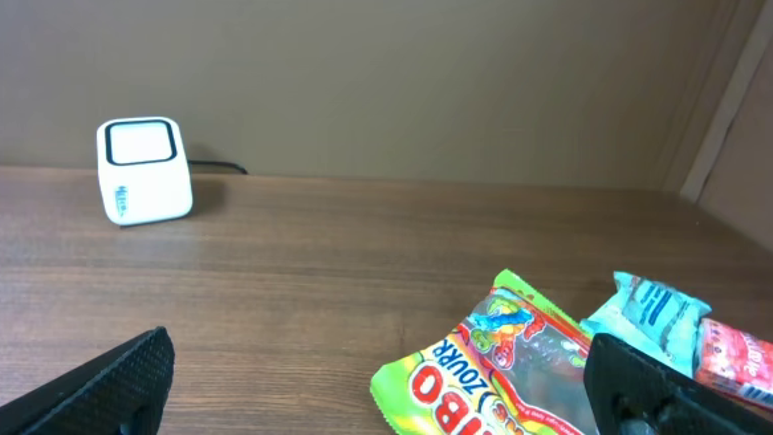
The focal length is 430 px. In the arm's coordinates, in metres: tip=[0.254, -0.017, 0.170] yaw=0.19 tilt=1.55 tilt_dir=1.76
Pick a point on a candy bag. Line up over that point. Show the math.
Candy bag: at (491, 382)
Going straight down, the gripper lands: below the image
Offset right in the image ≈ 0.078 m
Offset up in the image ≈ 0.114 m
Image right, in the arm's axes = (cos(yaw), sin(yaw)) = (cos(0.19), sin(0.19)) = (0.982, 0.189)
Image up, in the arm's axes = (-sin(yaw), cos(yaw)) = (-0.189, 0.982)
Move = offset right × image right + offset up × image up = 0.078 × (0.982, 0.189) + 0.114 × (-0.189, 0.982) = (0.055, 0.127) m
Target = tip + move = (0.254, -0.017) + (0.055, 0.127) = (0.309, 0.110) m
Length of the move = √(0.055² + 0.127²) = 0.138 m
Lined up already (within 0.02 m)? 0.138 ≥ 0.02, so no
